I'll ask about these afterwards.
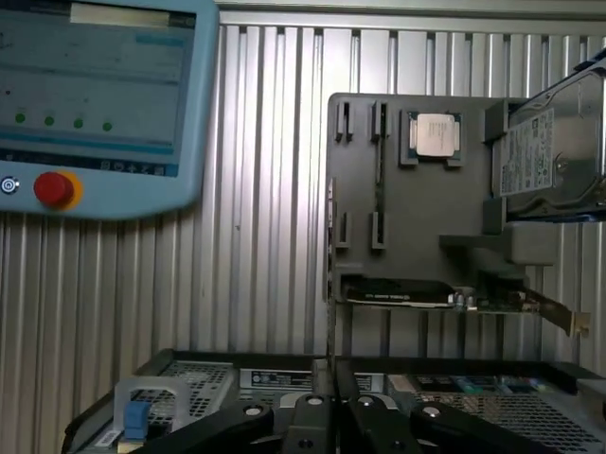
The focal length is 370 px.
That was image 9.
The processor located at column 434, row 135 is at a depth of 37 centimeters.
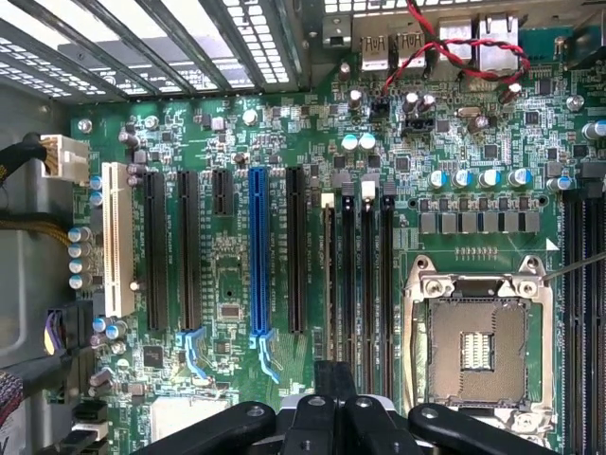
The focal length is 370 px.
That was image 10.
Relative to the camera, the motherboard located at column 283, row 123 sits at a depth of 21 centimeters.
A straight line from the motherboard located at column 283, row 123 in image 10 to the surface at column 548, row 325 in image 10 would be 18 centimeters long.
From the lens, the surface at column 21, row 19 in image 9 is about 37 centimeters away.
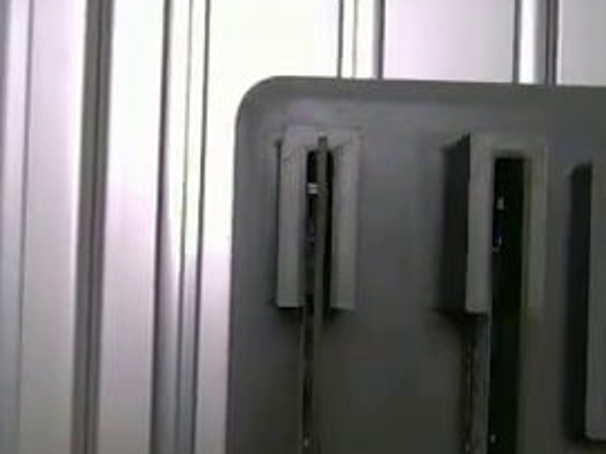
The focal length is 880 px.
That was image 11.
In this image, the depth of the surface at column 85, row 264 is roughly 20 centimeters.
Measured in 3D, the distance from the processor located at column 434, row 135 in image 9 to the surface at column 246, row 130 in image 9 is 19 centimeters.
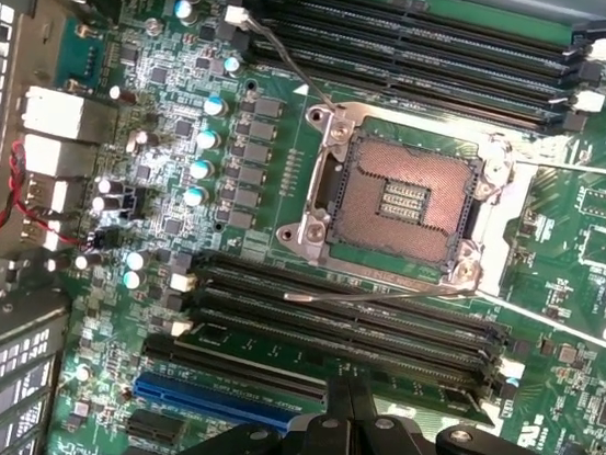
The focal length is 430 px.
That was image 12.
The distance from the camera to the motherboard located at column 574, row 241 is 19 centimeters.
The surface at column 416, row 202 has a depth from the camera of 19 centimeters.
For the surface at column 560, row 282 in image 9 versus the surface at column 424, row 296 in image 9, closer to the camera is the surface at column 424, row 296 in image 9.
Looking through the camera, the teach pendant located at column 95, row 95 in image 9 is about 36 centimeters away.
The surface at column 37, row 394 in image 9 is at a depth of 38 centimeters.
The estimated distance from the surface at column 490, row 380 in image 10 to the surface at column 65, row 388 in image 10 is 23 centimeters.
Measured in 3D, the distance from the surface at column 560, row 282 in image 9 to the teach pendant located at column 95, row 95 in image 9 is 51 centimeters.
